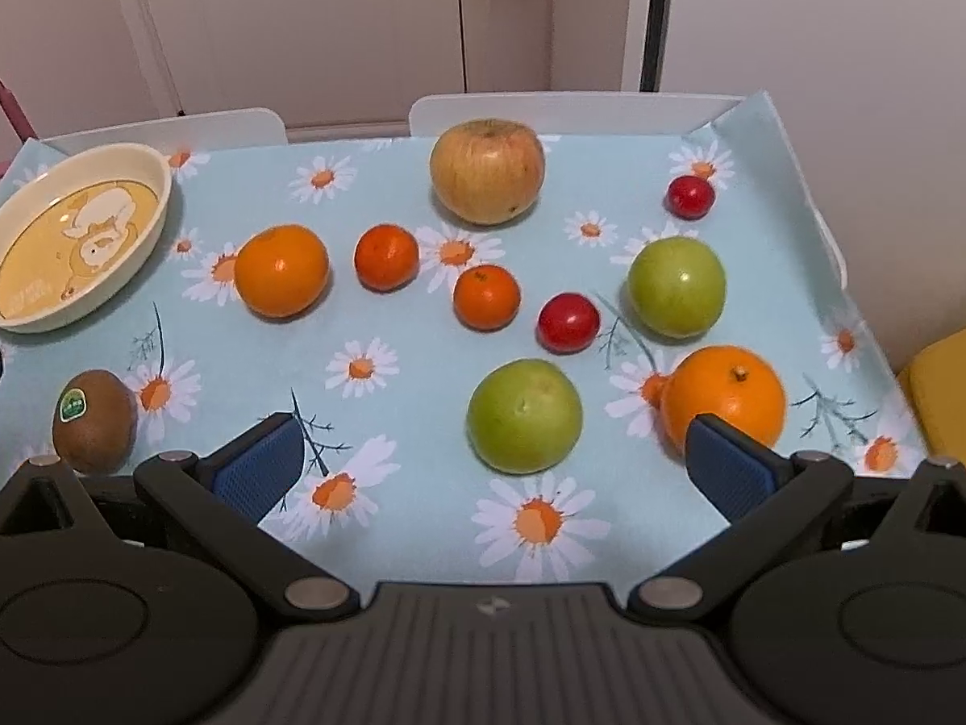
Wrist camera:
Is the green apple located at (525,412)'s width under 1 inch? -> No
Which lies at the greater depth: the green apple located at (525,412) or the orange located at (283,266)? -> The orange
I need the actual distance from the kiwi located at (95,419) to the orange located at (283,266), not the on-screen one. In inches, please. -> 5.5 inches
